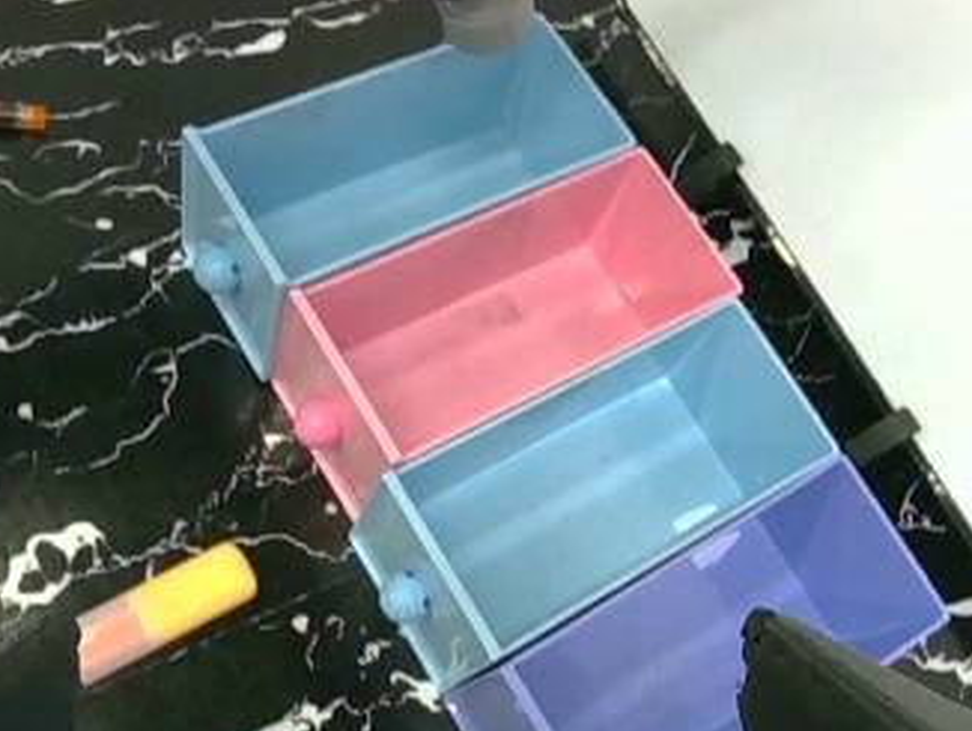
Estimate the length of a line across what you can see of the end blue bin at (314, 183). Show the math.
Actual size ≈ 18.4 cm
Edges: (195, 273), (563, 40)
Size in the image = √((563 - 195)² + (273 - 40)²) = 436 px
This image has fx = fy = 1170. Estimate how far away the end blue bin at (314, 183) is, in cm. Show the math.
Distance = focal length × actual size / size in the image = 1170 × 18.4 / 436 = 49.4 cm
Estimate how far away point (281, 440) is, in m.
0.479
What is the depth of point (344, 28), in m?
0.553
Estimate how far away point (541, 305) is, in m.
0.523
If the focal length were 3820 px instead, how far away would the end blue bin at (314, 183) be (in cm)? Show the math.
Distance = focal length × actual size / size in the image = 3820 × 18.4 / 436 = 161.2 cm
